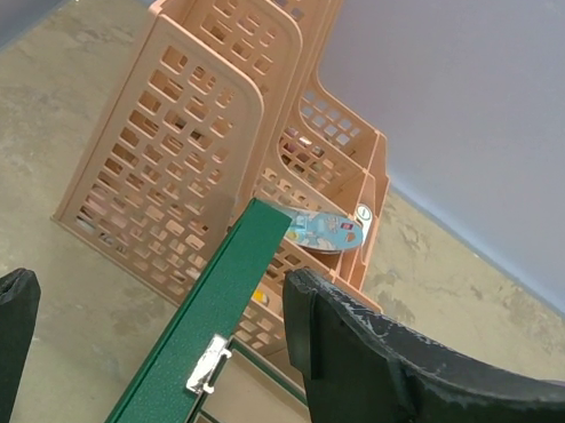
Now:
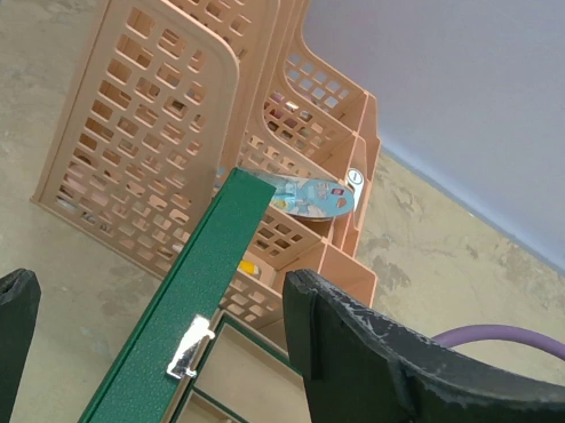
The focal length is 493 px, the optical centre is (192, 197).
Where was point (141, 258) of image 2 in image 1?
[154, 281]
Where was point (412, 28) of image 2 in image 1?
[423, 72]
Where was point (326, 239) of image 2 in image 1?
[334, 271]
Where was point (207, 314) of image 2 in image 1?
[225, 335]
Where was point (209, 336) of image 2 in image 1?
[226, 355]
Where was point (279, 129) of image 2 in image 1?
[291, 163]
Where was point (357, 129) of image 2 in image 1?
[367, 167]
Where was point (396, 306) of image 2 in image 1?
hidden
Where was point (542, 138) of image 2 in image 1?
[548, 184]
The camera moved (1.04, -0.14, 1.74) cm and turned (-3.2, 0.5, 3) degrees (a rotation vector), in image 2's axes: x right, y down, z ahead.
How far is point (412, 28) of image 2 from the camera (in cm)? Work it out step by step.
Match in image 1: (423, 72)
Lens distortion: small
With the camera's turn undone = (423, 72) rotated by (3.2, -0.5, -3) degrees = (414, 31)
Disparity in y = 31 - 28 = 3 px, too small to triangulate
Depth ≈ 59.7 cm
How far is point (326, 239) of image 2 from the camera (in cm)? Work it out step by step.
Match in image 1: (334, 271)
Lens distortion: small
With the camera's turn undone = (334, 271) rotated by (3.2, -0.5, -3) degrees = (331, 236)
Disparity in x = 331 - 326 = 5 px, too small to triangulate
Depth ≈ 47.2 cm
